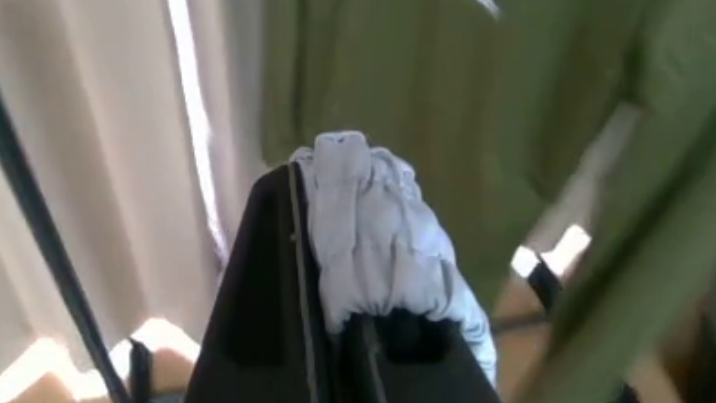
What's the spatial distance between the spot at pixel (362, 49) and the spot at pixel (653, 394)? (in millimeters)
About 756 mm, straight-line.
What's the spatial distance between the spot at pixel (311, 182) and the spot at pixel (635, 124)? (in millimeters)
About 313 mm, straight-line.
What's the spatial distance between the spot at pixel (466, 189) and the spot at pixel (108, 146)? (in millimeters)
About 440 mm, straight-line.
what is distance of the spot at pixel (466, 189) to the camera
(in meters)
I'd say 0.528 m.
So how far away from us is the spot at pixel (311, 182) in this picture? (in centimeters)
Roughly 11.8 cm from the viewpoint.
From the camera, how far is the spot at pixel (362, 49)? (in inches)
Its depth is about 20.8 in.
